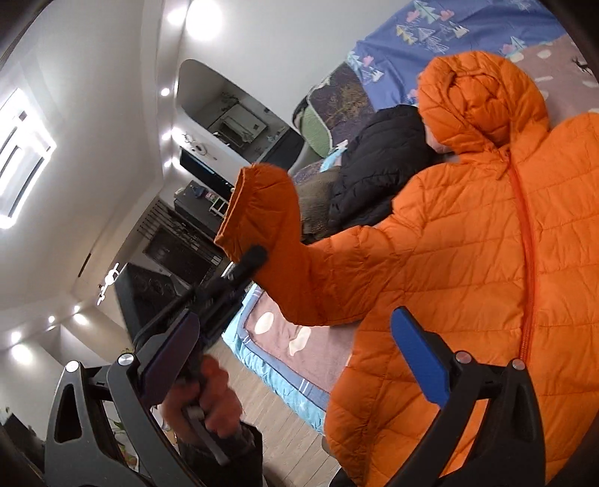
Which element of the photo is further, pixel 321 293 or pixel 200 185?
pixel 200 185

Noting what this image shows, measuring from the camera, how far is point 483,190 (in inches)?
9.38

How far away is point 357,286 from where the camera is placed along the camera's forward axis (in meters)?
0.303

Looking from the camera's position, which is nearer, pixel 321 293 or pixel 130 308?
pixel 130 308

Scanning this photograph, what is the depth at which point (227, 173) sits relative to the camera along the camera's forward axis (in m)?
3.423

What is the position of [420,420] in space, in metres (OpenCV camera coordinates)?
(0.111, 0.158, 0.135)

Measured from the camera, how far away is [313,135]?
5.373 feet

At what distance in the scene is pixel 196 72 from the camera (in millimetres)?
2201

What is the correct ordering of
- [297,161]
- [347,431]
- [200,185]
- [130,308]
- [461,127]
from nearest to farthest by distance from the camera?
[130,308] → [347,431] → [461,127] → [297,161] → [200,185]

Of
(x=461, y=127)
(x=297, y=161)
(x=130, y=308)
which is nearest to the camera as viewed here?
(x=130, y=308)

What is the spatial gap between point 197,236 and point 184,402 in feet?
17.887

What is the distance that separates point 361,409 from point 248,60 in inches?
87.07

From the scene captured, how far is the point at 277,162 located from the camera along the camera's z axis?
3.279 m

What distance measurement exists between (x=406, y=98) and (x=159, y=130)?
3.228 m

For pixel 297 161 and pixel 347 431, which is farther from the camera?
pixel 297 161

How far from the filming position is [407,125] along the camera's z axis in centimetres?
40.5

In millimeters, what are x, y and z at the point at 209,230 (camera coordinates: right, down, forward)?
(-1746, -247, 4353)

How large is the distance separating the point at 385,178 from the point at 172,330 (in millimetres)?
404

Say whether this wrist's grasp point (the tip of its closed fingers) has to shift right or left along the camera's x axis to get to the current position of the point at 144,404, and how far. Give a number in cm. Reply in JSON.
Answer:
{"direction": "left", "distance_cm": 5.2}

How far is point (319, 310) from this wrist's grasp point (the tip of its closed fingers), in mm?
191

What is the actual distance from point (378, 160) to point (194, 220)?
176.64 inches

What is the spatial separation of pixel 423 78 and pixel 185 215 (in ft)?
15.622

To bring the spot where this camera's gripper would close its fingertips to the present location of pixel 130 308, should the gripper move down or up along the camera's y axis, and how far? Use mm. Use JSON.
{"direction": "down", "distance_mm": 23}

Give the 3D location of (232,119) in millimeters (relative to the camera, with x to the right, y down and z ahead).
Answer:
(-1144, -2191, 3538)

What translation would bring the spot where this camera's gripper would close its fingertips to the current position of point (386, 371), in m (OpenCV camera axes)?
(0.097, 0.104, 0.079)

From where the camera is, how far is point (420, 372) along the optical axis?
0.238 feet

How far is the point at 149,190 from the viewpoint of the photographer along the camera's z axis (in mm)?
3874
